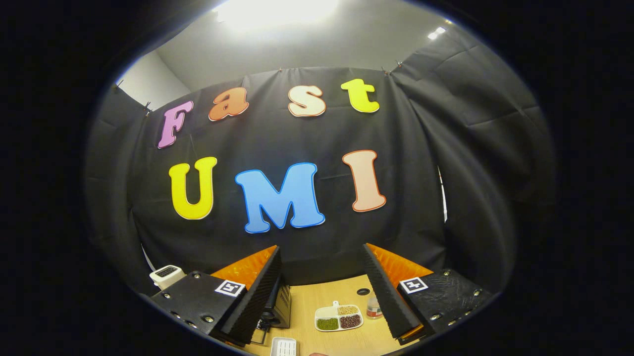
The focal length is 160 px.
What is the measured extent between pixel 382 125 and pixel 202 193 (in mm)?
930

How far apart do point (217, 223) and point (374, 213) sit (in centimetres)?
71.6

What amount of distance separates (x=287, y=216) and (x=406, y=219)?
55.8 cm

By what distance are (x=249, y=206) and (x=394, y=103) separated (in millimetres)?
942

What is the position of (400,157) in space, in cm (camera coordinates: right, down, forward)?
(40.2, -13.0, 68.5)

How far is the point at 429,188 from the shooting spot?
0.633 m

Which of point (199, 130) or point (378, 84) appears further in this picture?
point (378, 84)

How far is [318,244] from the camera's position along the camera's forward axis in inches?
25.04

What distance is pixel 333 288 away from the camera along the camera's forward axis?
0.546 meters

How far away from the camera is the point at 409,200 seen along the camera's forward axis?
2.155ft

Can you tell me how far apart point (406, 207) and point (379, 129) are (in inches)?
17.69

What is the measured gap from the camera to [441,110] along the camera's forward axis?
50.0 cm

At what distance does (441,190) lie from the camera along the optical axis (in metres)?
0.618

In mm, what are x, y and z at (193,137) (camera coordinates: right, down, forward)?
(-617, -247, 585)

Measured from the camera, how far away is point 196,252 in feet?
1.794

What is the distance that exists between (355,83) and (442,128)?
539 millimetres

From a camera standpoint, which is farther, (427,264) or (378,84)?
(378,84)

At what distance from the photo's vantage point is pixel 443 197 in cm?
61.3

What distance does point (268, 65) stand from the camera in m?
0.700

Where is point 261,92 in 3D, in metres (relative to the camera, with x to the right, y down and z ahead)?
(-0.285, -0.515, 0.658)
